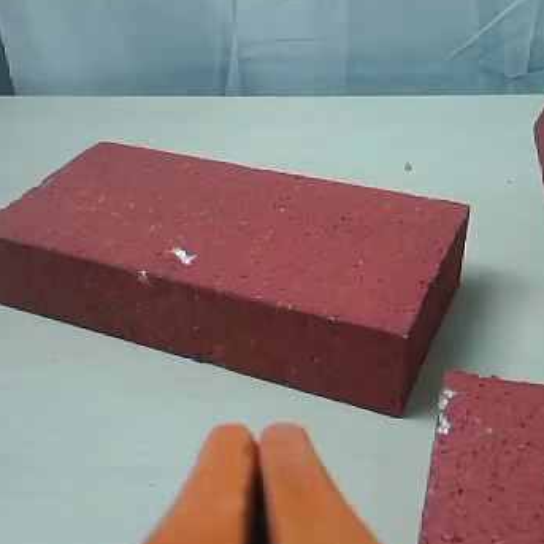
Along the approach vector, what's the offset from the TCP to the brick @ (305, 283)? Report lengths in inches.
9.4 in
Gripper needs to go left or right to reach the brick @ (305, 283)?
right
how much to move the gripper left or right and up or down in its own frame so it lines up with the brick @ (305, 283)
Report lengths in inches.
1.0 in right, then 2.3 in down
